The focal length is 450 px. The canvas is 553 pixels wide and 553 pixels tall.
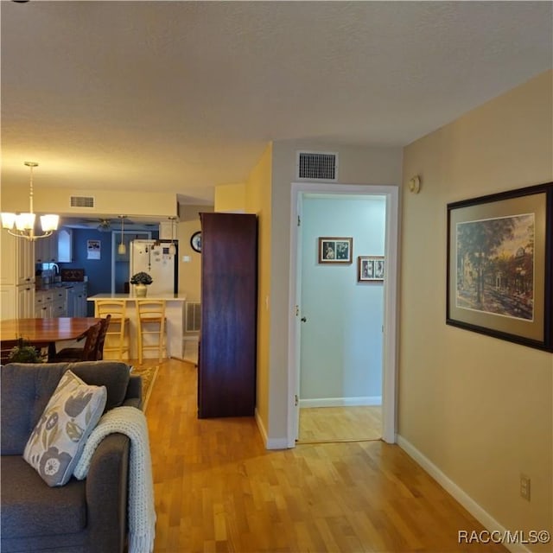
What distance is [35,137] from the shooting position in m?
3.40

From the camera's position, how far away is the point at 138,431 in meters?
2.07

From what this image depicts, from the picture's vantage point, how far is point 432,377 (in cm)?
309

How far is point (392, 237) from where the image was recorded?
3586mm

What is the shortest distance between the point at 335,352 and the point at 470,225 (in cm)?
223

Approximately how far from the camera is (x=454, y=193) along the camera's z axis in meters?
2.86

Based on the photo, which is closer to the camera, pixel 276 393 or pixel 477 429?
pixel 477 429

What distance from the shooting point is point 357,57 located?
1992 millimetres

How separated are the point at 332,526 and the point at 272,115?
2.43 metres

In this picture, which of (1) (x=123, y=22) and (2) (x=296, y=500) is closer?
(1) (x=123, y=22)

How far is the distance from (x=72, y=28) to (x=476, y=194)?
87.5 inches

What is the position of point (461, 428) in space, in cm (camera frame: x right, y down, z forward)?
(114, 93, 275)

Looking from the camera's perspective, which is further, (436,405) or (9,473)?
(436,405)

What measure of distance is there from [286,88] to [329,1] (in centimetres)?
80

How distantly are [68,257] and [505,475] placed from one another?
1009 cm

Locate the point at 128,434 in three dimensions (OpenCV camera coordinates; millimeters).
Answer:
(-666, 708, 2016)

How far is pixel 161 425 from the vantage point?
3.94 m

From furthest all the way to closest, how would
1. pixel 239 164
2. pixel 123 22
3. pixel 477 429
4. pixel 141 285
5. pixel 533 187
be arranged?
pixel 141 285 > pixel 239 164 > pixel 477 429 > pixel 533 187 > pixel 123 22

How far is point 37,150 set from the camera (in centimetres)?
382

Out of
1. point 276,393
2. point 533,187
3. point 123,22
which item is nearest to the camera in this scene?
point 123,22

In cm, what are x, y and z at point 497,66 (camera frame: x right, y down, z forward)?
(102, -97, 208)

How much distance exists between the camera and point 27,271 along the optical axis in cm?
646

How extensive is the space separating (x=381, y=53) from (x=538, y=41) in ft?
2.06
